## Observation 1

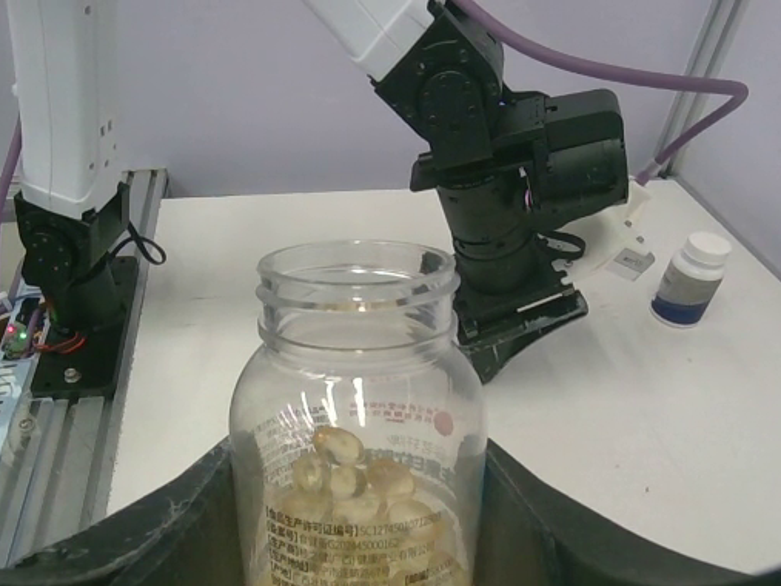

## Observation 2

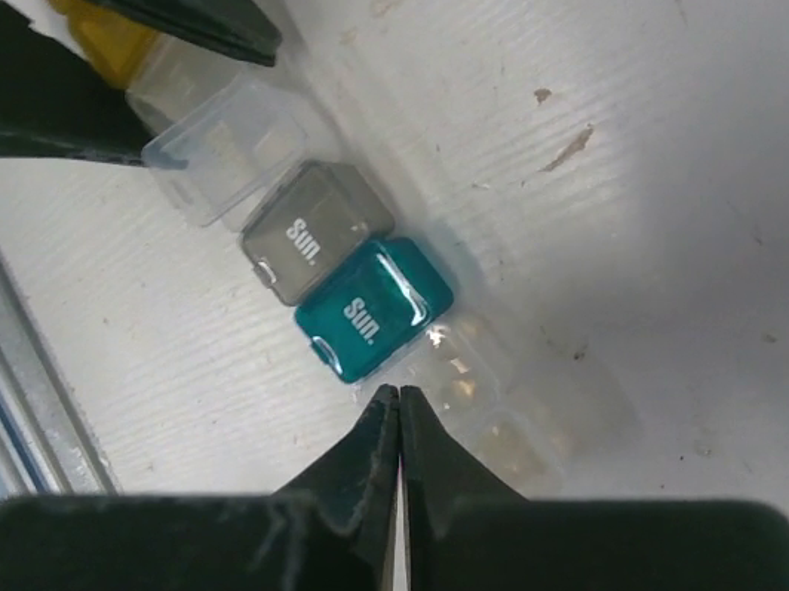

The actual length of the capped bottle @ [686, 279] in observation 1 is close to 95 millimeters.
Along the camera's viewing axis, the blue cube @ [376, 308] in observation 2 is 161 millimeters out.
